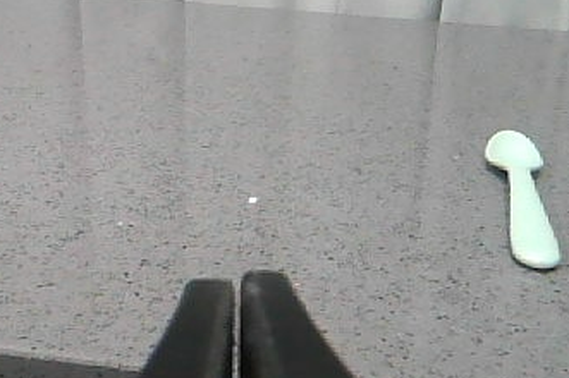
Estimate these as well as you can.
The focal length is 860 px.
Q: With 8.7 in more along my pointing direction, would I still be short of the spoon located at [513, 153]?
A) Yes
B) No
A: A
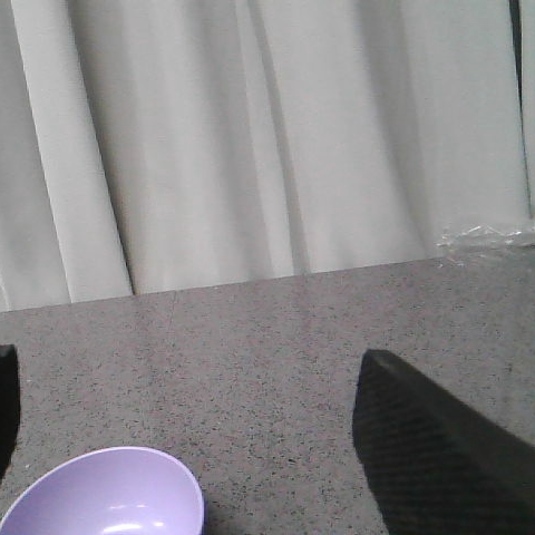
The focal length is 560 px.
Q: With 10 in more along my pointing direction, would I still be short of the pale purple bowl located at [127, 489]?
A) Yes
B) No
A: B
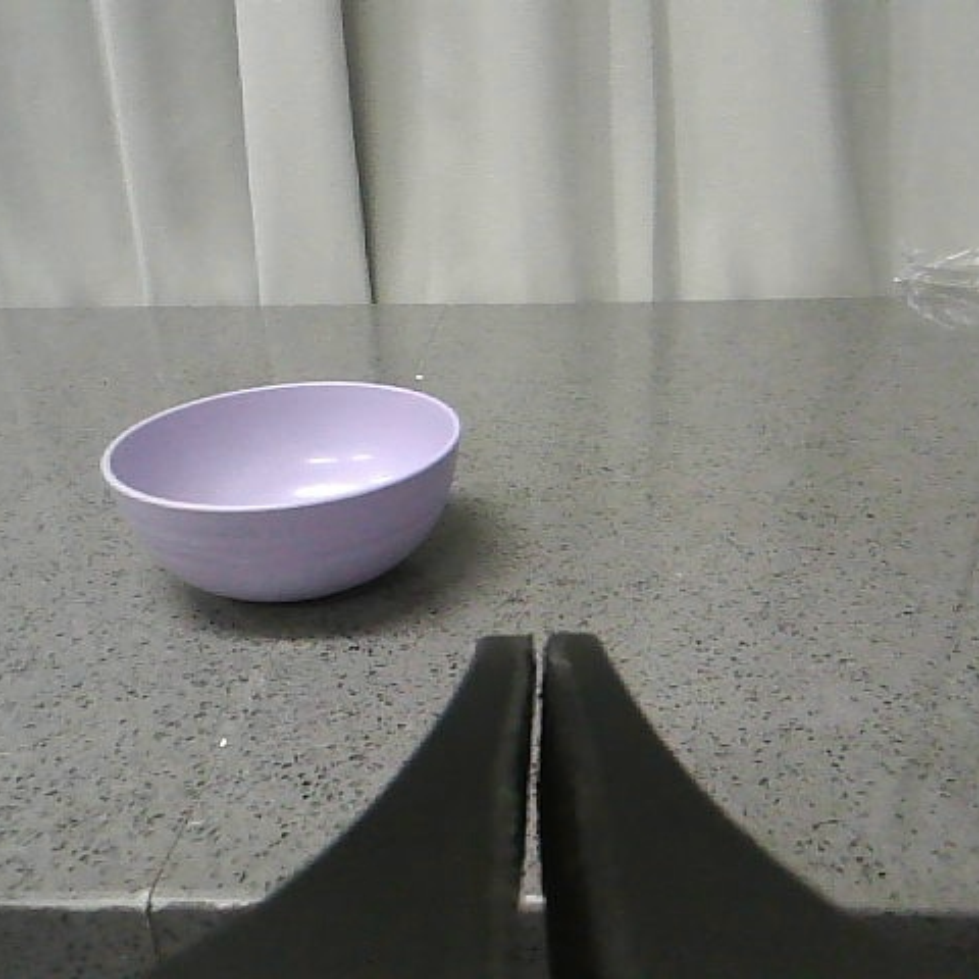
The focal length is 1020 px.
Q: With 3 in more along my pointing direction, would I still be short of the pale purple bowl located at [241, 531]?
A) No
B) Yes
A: B
